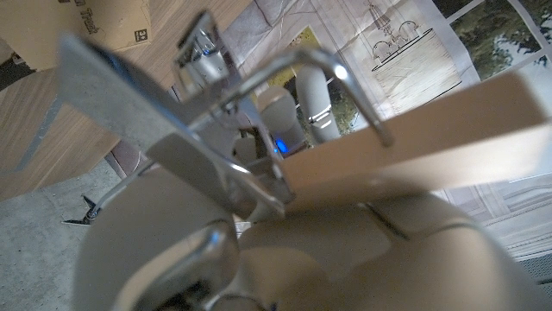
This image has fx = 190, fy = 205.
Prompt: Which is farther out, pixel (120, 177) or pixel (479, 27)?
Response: pixel (120, 177)

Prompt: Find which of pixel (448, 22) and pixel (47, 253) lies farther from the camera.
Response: pixel (47, 253)

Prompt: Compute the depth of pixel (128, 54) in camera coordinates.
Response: ~39.1 centimetres

